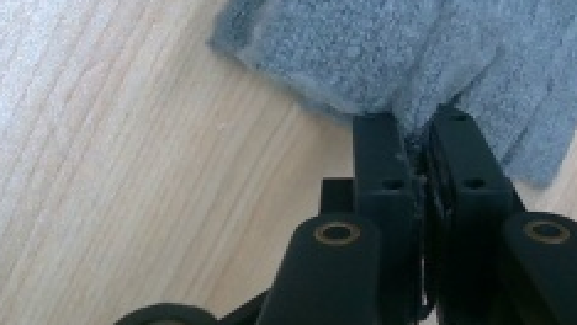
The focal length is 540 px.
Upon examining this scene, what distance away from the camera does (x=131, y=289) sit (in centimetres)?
13.3

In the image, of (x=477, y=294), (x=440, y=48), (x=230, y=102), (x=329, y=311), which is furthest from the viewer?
(x=230, y=102)

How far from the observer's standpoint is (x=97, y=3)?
12.8 centimetres

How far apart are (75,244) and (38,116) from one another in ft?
0.10

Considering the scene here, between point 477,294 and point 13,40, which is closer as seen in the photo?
point 477,294

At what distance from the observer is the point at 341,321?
60mm

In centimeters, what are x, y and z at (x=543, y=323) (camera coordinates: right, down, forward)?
(3.0, 1.9, 5.9)

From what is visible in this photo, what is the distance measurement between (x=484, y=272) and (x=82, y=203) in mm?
92

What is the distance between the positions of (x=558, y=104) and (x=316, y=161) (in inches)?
2.49

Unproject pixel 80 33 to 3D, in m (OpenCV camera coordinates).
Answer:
(-0.046, -0.029, 0.128)

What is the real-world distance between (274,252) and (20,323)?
59 millimetres

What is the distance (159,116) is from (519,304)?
0.303 feet

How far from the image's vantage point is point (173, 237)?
0.13 m

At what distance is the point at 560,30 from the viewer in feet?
0.41

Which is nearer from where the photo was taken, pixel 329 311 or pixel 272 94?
pixel 329 311

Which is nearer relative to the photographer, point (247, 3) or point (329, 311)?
point (329, 311)

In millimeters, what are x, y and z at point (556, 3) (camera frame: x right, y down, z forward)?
(66, -39, 123)

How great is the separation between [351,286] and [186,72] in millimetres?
80

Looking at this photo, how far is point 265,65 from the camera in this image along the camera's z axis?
125 millimetres

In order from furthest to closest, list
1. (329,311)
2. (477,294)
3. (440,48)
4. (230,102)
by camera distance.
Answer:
(230,102) → (440,48) → (477,294) → (329,311)

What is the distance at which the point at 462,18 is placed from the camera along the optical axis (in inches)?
4.41

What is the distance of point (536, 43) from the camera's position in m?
0.12

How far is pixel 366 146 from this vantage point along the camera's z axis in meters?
0.10
